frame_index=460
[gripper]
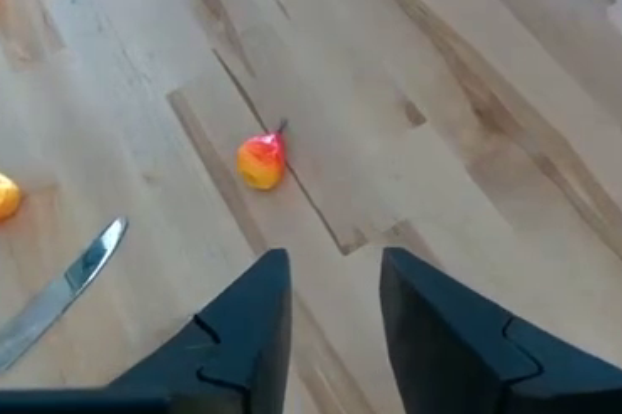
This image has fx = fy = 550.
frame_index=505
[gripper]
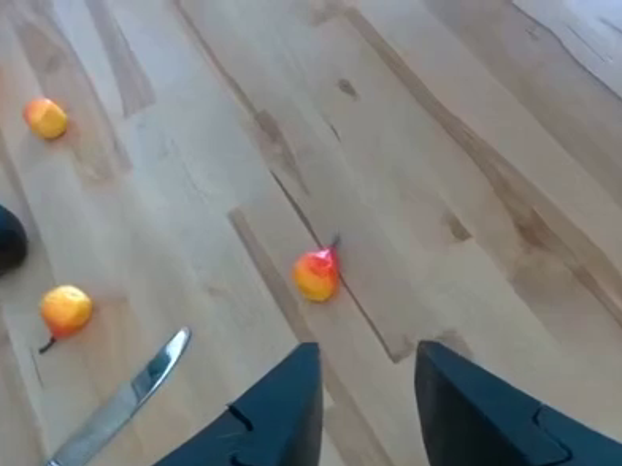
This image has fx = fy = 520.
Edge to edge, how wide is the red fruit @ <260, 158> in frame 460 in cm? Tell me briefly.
Looks like 2.9 cm.
